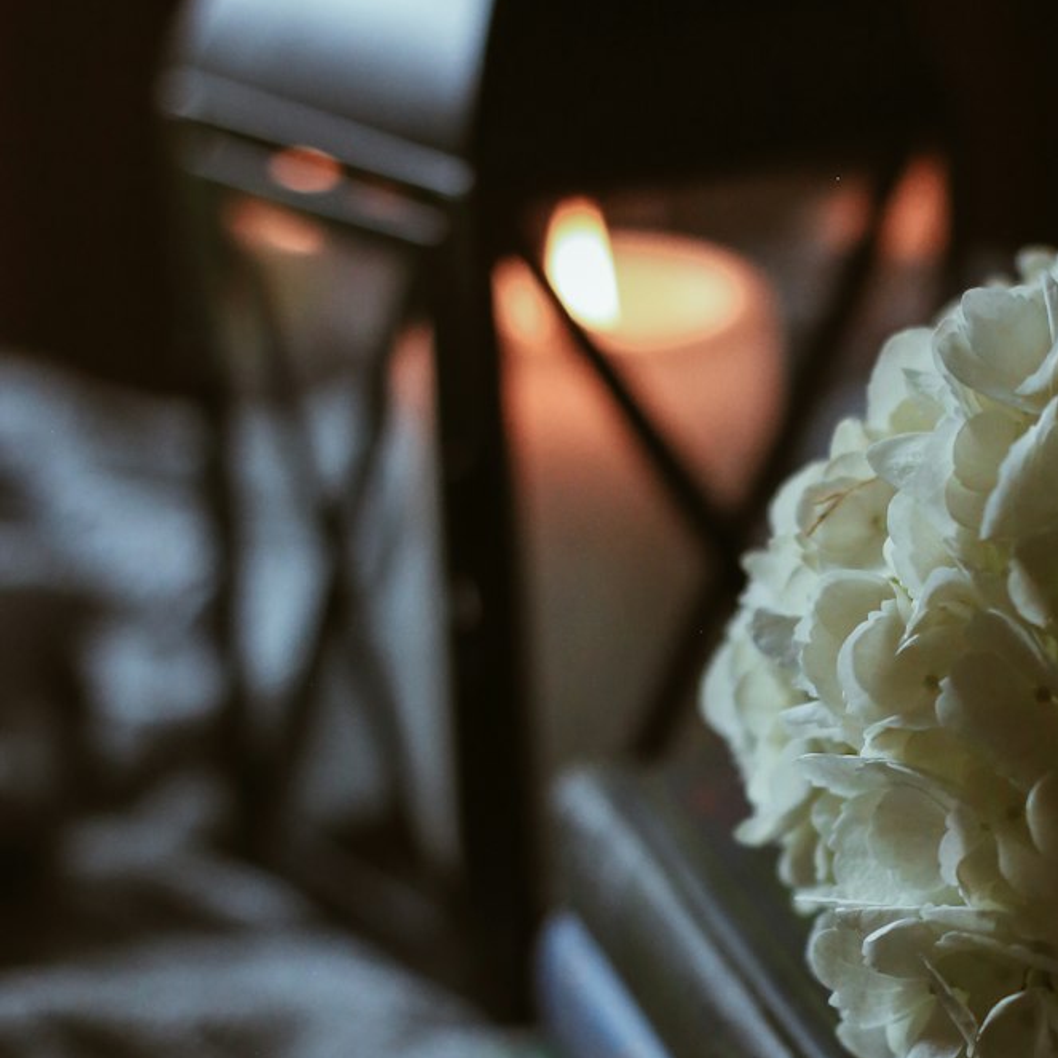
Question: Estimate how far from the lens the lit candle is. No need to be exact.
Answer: 0.79 metres

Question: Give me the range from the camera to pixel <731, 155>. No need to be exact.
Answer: 0.77 metres

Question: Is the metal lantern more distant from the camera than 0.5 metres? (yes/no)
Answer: yes

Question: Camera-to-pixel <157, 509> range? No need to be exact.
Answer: 1.05 metres

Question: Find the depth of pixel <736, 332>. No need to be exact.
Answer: 0.80 metres

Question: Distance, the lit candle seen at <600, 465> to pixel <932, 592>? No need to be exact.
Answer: 0.23 metres

